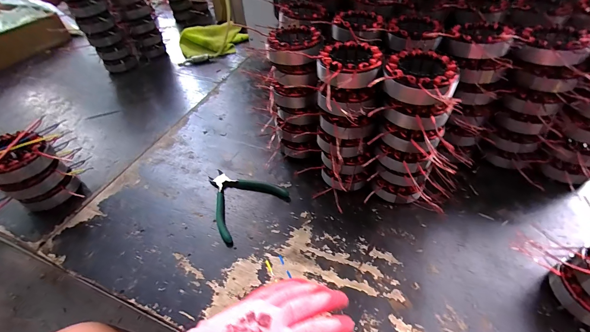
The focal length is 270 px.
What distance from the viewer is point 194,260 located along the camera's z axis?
1.341ft

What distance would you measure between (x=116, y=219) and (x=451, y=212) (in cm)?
55.6

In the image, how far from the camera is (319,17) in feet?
1.584

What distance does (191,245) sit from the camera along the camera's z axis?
42.6 cm

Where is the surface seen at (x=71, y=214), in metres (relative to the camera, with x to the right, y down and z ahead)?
(-0.381, 0.082, 0.469)

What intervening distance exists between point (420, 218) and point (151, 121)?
2.078 ft

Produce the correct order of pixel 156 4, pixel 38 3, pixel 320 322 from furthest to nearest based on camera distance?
pixel 156 4
pixel 38 3
pixel 320 322

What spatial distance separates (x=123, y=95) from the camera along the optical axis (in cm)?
68.8

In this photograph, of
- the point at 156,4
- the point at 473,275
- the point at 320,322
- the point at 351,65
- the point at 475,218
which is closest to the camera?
the point at 320,322

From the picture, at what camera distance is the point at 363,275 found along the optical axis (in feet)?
1.278

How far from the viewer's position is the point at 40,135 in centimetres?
44.7

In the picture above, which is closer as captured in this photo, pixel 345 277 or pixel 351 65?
pixel 351 65

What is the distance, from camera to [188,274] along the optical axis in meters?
0.392

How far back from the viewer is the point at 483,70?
1.358ft

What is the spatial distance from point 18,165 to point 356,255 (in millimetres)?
515

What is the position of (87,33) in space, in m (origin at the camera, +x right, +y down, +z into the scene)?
(-0.519, -0.332, 0.686)

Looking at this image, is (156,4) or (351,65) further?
(156,4)

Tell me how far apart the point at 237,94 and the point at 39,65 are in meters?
0.743

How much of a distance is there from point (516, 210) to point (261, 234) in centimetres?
42.4

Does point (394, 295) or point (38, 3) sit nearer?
point (394, 295)

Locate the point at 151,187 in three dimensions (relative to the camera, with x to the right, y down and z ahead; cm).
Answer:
(-26.3, 4.0, 50.3)

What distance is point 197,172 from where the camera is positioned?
1.740 ft

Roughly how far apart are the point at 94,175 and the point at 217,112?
0.278 meters
